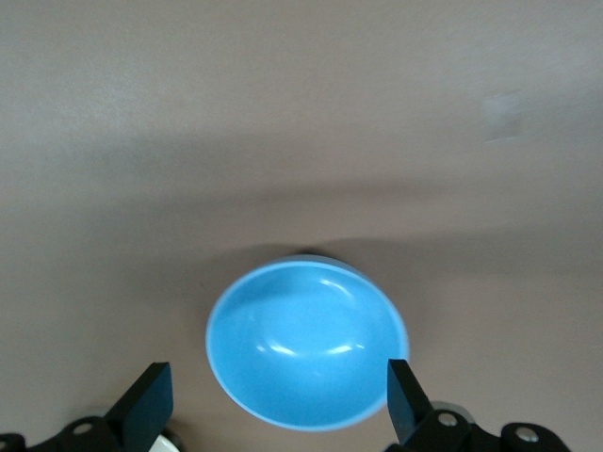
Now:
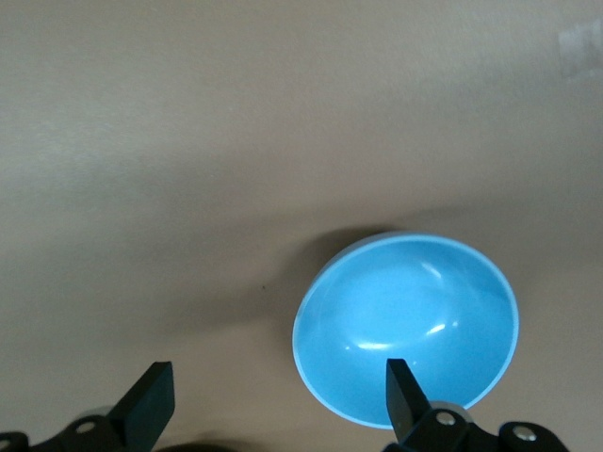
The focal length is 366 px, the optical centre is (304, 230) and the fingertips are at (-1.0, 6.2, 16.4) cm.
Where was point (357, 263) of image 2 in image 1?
[281, 275]
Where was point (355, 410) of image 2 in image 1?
[256, 403]
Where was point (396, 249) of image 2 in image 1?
[315, 271]
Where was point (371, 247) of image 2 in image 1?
[294, 264]
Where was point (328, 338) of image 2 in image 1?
[245, 336]
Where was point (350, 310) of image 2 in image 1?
[270, 315]
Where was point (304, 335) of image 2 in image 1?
[220, 327]
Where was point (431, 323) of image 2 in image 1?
[339, 341]
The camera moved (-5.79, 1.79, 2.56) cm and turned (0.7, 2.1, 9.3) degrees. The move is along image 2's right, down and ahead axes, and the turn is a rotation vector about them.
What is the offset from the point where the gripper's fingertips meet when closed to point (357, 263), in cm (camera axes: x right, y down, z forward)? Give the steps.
Match in image 1: (281, 275)
Lens distortion: small
Without the rotation = (281, 275) rotated by (-0.7, -2.1, -9.3) degrees = (275, 284)
Parallax in x = 275 - 357 = -82 px
Pixels from centre = 275 - 304 = -29 px
Depth = (focal length * move right - pixels from centre * move ahead) / parallax = (366 * (-5.79) - (-29) * 2.56) / (-82) = (-2119.14 - (-74.24)) / (-82) = -2044.9 / (-82) = 24.9 cm
Right of the camera = (x - centre x) * depth / focal length = (357 - 304) * 24.9 / 366 = 3.6 cm
Down from the camera = (y - centre y) * depth / focal length = (263 - 230) * 24.9 / 366 = 2.2 cm
From the fingertips = (right, down, depth) - fingertips = (3.6, 2.2, 24.9) - (-1.0, 6.2, 16.4) = (4.6, -4.0, 8.5) cm
Between the fingers? no
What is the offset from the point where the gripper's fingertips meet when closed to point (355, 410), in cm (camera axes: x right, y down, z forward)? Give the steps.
Match in image 1: (256, 403)
Lens distortion: small
Without the rotation = (256, 403) rotated by (-0.7, -2.1, -9.3) degrees = (271, 416)
Parallax in x = 271 - 355 = -84 px
Pixels from centre = 271 - 304 = -33 px
Depth = (focal length * move right - pixels from centre * move ahead) / parallax = (366 * (-5.79) - (-33) * 2.56) / (-84) = (-2119.14 - (-84.48)) / (-84) = -2034.66 / (-84) = 24.2 cm
Right of the camera = (x - centre x) * depth / focal length = (355 - 304) * 24.2 / 366 = 3.4 cm
Down from the camera = (y - centre y) * depth / focal length = (410 - 230) * 24.2 / 366 = 11.9 cm
From the fingertips = (right, down, depth) - fingertips = (3.4, 11.9, 24.2) - (-1.0, 6.2, 16.4) = (4.4, 5.7, 7.8) cm
Between the fingers? no
